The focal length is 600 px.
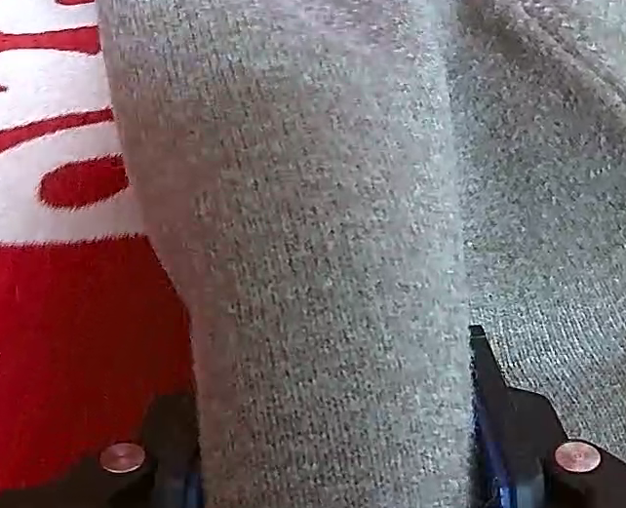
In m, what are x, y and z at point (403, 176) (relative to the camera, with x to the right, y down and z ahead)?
(0.015, -0.013, 0.102)

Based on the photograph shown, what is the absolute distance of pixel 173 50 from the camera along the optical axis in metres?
0.109

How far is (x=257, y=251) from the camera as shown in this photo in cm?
8.8

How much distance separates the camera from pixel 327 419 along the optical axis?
0.265 feet

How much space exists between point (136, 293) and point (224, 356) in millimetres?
132

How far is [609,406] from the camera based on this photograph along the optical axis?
119 millimetres

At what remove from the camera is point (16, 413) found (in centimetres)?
17.9

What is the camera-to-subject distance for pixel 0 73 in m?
0.257

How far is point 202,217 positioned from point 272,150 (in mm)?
16

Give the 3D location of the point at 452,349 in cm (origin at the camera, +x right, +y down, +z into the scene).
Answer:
(2.2, 1.5, 9.3)

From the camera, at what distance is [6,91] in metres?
0.251

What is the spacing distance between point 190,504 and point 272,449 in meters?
0.014

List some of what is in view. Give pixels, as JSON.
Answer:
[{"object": "small grey knitted garment", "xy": [375, 146]}]

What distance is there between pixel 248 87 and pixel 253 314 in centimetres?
4.2

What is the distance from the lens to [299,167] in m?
0.095

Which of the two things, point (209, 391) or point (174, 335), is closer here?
point (209, 391)

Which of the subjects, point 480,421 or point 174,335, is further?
point 174,335

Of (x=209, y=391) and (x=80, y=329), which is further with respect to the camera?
(x=80, y=329)
